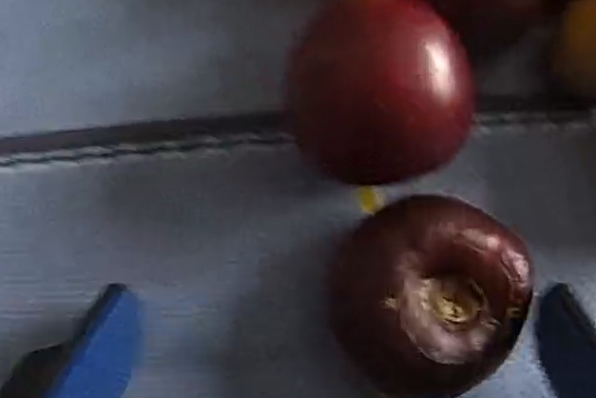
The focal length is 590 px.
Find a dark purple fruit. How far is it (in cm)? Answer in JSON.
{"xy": [431, 284], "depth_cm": 11.1}
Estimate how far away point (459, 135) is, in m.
0.12
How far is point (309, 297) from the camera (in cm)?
12.6
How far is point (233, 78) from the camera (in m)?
0.14
